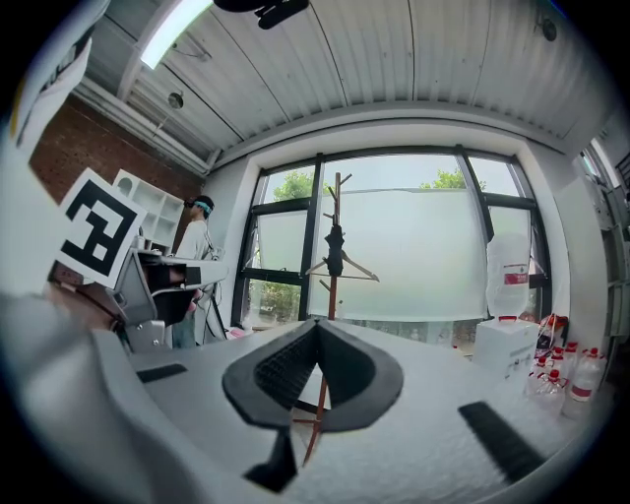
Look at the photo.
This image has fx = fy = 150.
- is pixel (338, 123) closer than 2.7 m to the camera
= Yes.
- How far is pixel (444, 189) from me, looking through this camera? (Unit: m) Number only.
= 1.13
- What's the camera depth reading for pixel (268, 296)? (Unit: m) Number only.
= 1.65
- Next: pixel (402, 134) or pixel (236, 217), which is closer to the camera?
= pixel (402, 134)
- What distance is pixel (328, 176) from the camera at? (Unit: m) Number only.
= 1.68
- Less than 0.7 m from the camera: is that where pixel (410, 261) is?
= No.
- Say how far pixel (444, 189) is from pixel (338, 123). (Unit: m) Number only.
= 1.29
